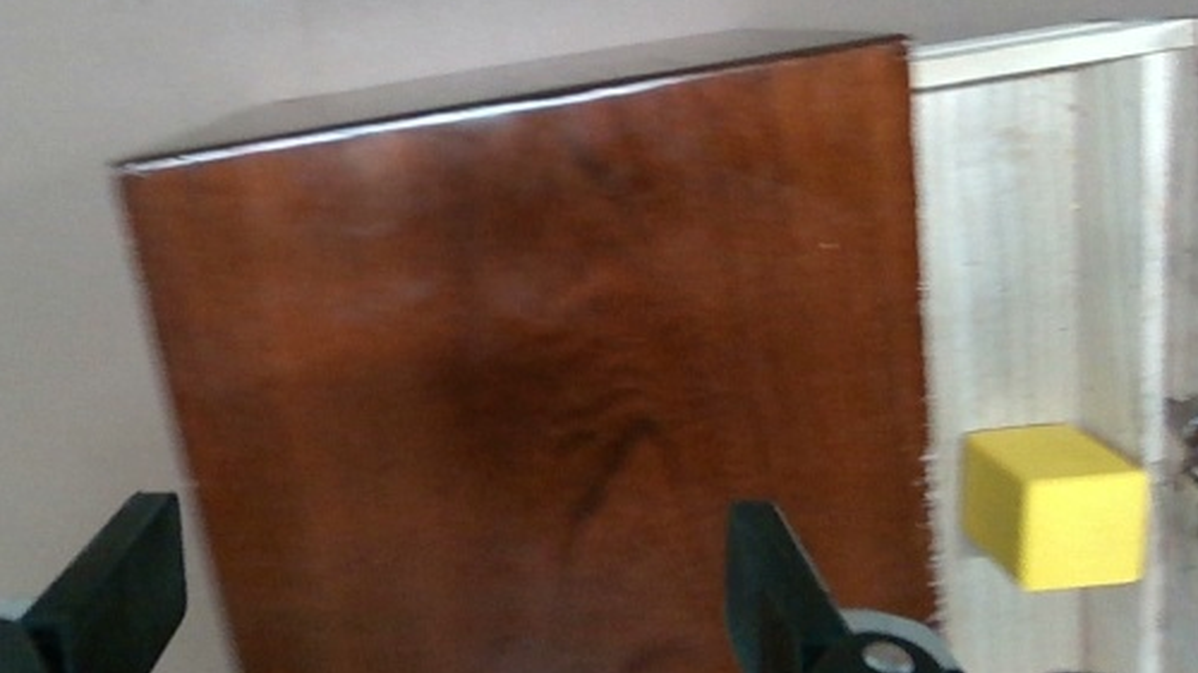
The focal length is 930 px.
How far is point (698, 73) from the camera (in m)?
0.29
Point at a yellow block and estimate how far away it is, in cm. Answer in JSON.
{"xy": [1055, 506], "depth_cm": 37.2}
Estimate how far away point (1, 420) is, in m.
0.54
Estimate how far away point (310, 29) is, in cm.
49.7
